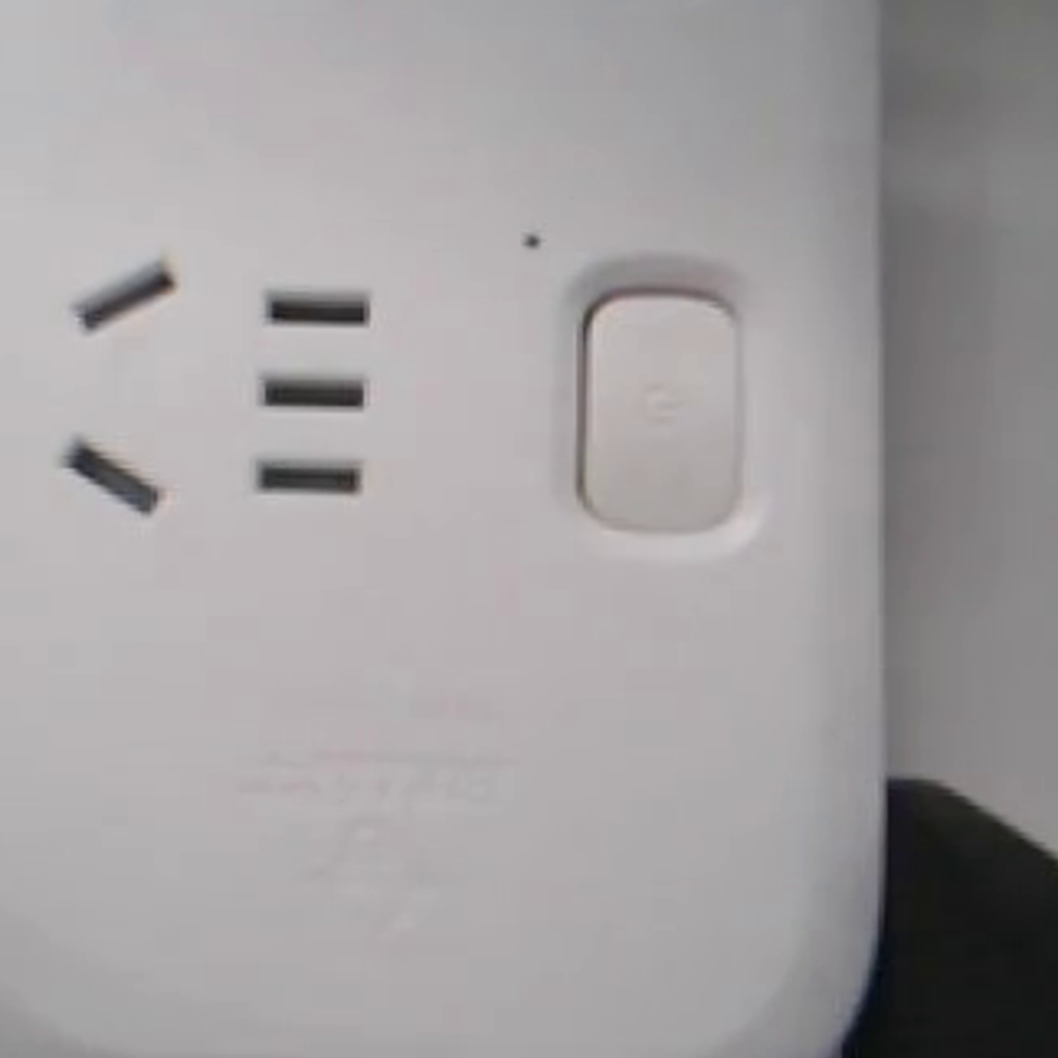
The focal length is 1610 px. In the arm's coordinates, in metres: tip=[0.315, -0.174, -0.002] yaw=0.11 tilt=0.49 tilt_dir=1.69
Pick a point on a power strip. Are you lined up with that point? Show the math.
Power strip: pixel (388, 666)
Where the gripper would land: (380, 972)
Offset right in the picture ≈ 0.000 m
Offset up in the picture ≈ 0.022 m
Picture right, in the arm's axes = (cos(yaw), sin(yaw)) = (cos(0.11), sin(0.11)) = (0.994, 0.110)
Picture up, in the arm's axes = (-sin(yaw), cos(yaw)) = (-0.110, 0.994)
Move = offset right × picture right + offset up × picture up = 0.000 × (0.994, 0.110) + 0.022 × (-0.110, 0.994) = (-0.002, 0.022) m
Goal = tip + move = (0.315, -0.174) + (-0.002, 0.022) = (0.313, -0.152) m
Distance to move = √((-0.002)² + 0.022²) = 0.022 m
Lined up (within 0.02 m)? 0.022 ≥ 0.02, so no
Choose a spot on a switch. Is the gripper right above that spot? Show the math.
Switch: pixel (660, 352)
Where the gripper would land: (380, 972)
Offset right in the picture ≈ 0.020 m
Offset up in the picture ≈ 0.044 m
Picture right, in the arm's axes = (cos(yaw), sin(yaw)) = (cos(0.11), sin(0.11)) = (0.994, 0.110)
Picture up, in the arm's axes = (-sin(yaw), cos(yaw)) = (-0.110, 0.994)
Move = offset right × picture right + offset up × picture up = 0.020 × (0.994, 0.110) + 0.044 × (-0.110, 0.994) = (0.015, 0.046) m
Goal = tip + move = (0.315, -0.174) + (0.015, 0.046) = (0.330, -0.128) m
Distance to move = √(0.015² + 0.046²) = 0.048 m
Lined up (within 0.02 m)? 0.048 ≥ 0.02, so no
